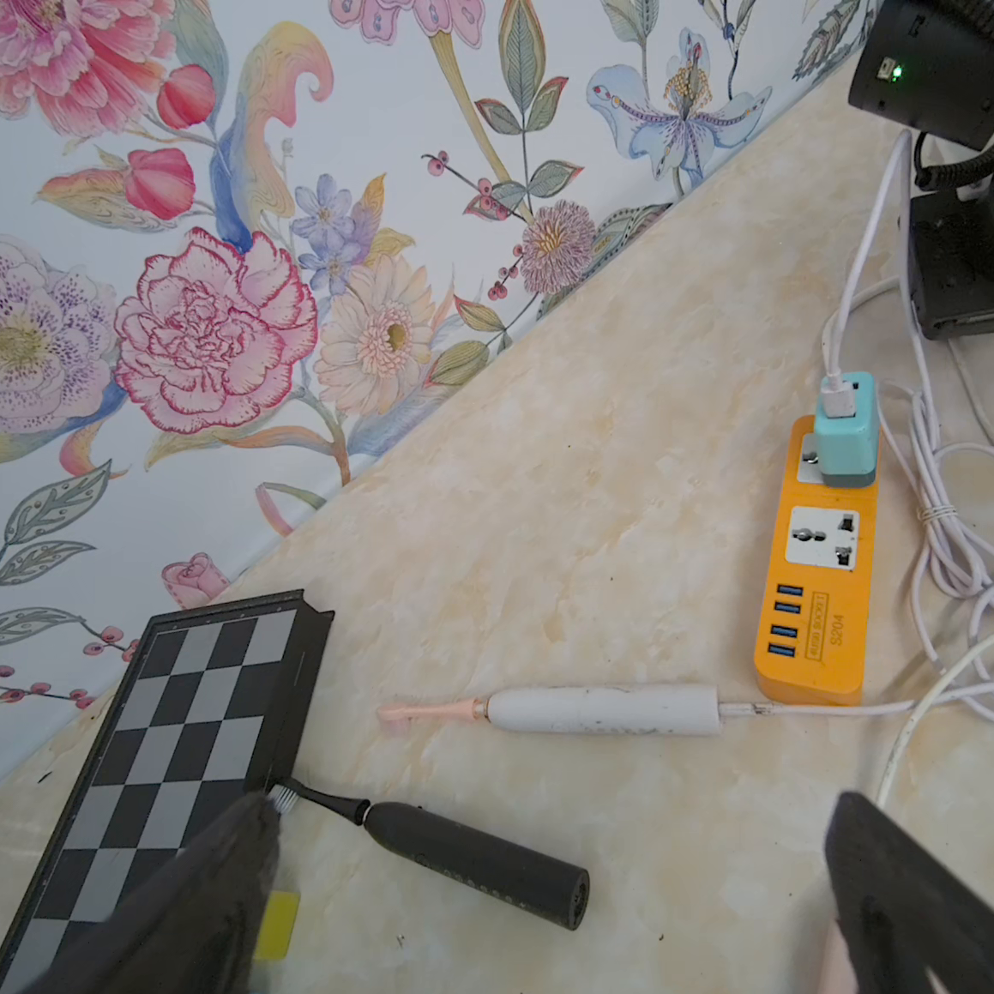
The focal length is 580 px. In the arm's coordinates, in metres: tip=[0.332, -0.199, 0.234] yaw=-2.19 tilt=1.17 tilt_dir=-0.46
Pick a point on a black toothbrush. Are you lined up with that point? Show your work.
Black toothbrush: at (513, 873)
Going straight down, the gripper lands at: (732, 929)
Gap right in the picture ≈ -0.099 m
Gap up in the picture ≈ 0.024 m
Picture right, in the arm's axes = (cos(yaw), sin(yaw)) = (cos(-2.19), sin(-2.19)) = (-0.580, -0.814)
Picture up, in the arm's axes = (-sin(yaw), cos(yaw)) = (0.814, -0.580)
Move = gap right × picture right + gap up × picture up = -0.099 × (-0.580, -0.814) + 0.024 × (0.814, -0.580) = (0.077, 0.067) m
New position = tip + move = (0.332, -0.199) + (0.077, 0.067) = (0.409, -0.132) m
Distance to move = √(0.077² + 0.067²) = 0.102 m
Lined up (within 0.02 m)? 0.102 ≥ 0.02, so no
